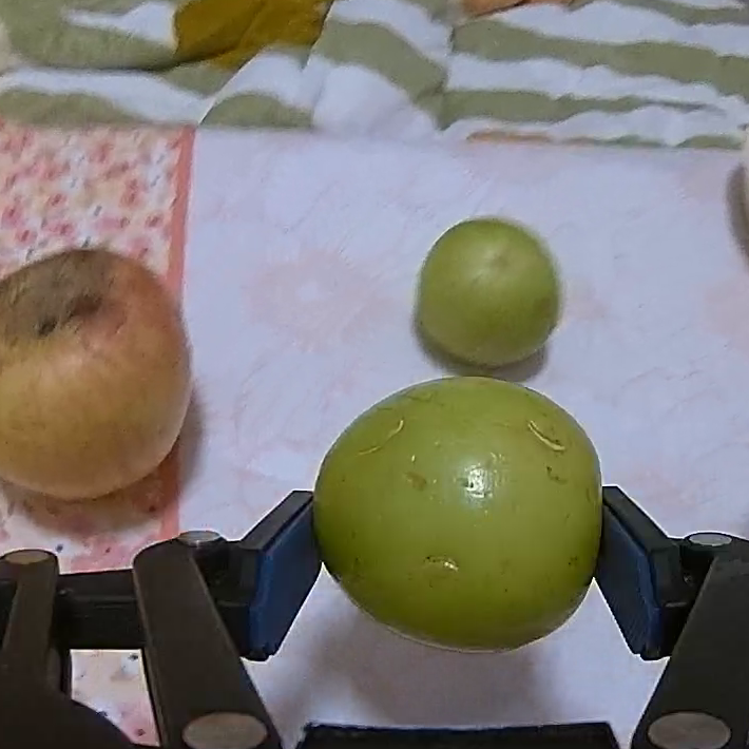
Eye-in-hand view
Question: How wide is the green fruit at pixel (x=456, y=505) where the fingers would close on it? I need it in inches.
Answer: I'd estimate 1.9 inches.

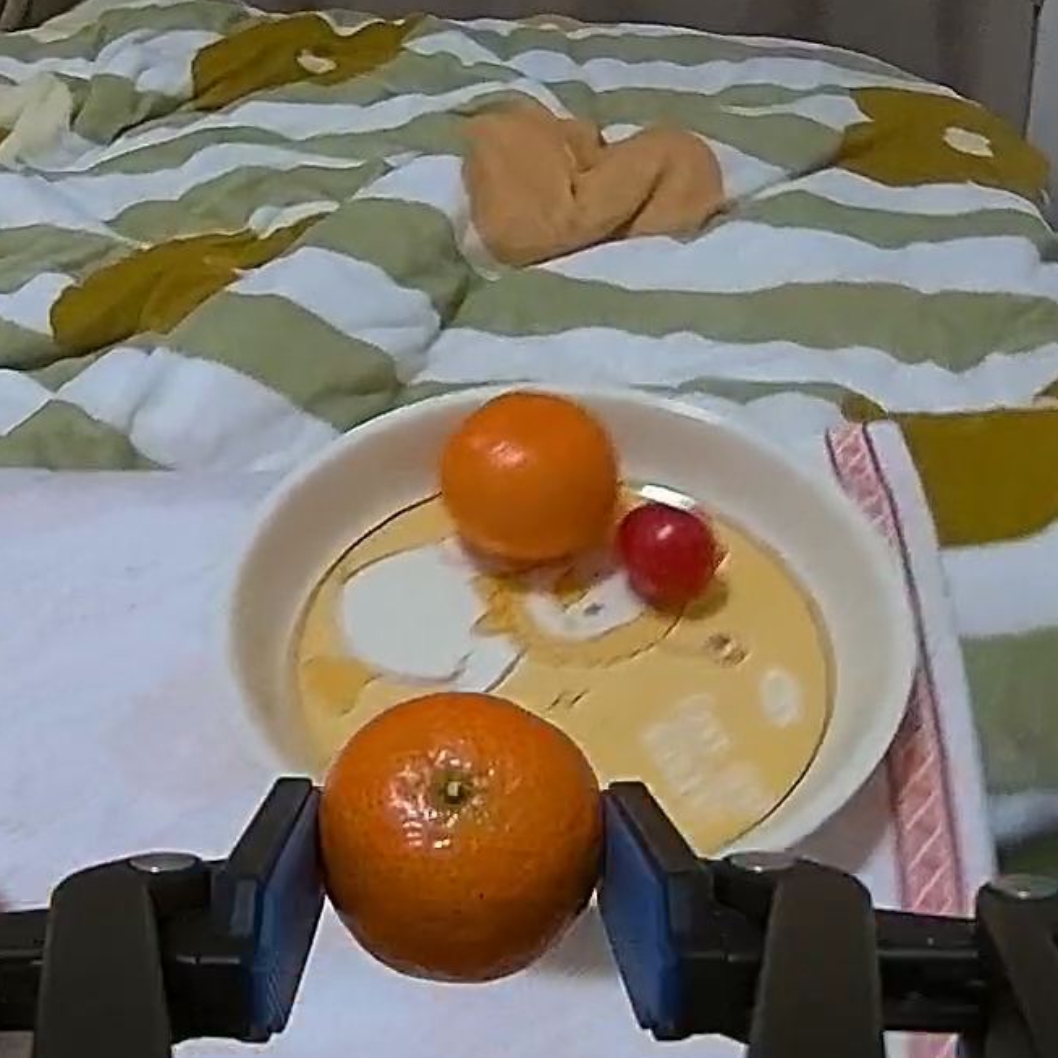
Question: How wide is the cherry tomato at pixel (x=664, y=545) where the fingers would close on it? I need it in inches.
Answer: I'd estimate 1.3 inches.

